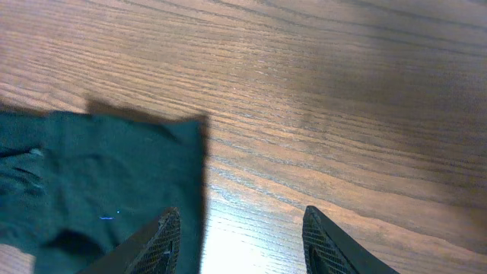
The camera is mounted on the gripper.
Does the dark garment at x=95, y=168 appear on the left or right relative to the tool tip?

Left

Moving forward 9 inches along where it's aimed, does the hand stay short of the dark garment at x=95, y=168?

No

